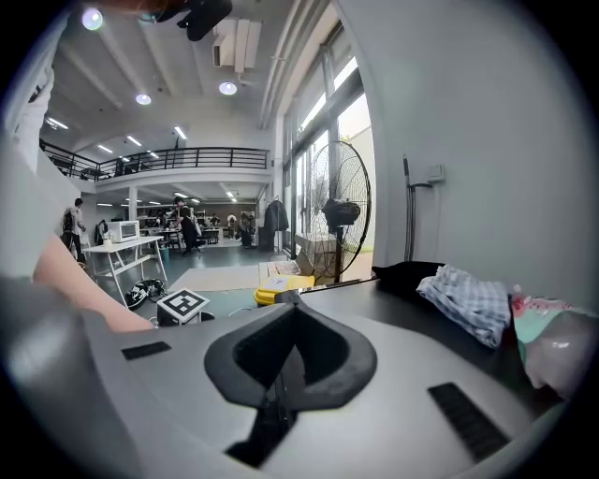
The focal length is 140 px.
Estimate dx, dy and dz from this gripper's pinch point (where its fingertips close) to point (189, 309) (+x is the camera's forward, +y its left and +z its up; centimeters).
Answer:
(7.4, 16.5, -6.8)

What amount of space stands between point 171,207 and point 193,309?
672.3 cm

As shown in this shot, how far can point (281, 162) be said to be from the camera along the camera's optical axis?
456.5 cm

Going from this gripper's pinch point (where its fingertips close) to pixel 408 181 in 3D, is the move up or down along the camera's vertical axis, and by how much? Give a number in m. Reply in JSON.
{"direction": "up", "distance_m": 0.324}

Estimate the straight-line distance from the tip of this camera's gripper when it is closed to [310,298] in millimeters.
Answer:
184

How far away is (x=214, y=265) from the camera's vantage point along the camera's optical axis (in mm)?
3062

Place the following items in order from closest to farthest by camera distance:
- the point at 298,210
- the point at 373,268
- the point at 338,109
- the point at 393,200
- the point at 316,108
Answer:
1. the point at 373,268
2. the point at 393,200
3. the point at 338,109
4. the point at 316,108
5. the point at 298,210

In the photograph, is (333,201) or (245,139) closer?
(333,201)

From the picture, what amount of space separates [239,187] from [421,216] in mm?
5973

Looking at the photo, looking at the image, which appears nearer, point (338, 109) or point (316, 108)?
point (338, 109)

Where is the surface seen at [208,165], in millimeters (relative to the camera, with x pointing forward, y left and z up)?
(4881, 3571, 2836)

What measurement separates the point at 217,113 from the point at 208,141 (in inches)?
51.03

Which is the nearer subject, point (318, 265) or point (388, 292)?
point (388, 292)

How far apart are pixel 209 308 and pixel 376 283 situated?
1907 mm

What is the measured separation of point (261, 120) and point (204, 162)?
285.3 centimetres

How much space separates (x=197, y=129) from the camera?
14.197ft

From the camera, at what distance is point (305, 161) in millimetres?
2823

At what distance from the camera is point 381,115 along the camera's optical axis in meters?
0.68

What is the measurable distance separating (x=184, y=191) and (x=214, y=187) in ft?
4.54

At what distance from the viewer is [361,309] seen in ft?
0.74

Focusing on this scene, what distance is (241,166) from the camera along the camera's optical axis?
5135mm

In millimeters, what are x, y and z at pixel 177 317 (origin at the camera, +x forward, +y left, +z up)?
(156, 178, -125)

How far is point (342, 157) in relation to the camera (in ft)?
5.43

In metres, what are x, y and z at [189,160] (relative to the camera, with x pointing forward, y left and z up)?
(4.593, 4.366, 3.049)

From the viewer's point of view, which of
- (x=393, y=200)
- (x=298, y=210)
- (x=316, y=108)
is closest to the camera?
(x=393, y=200)

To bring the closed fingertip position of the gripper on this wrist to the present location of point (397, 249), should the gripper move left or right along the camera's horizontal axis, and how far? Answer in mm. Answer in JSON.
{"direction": "right", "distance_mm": 568}

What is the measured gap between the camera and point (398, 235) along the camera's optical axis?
0.68 m
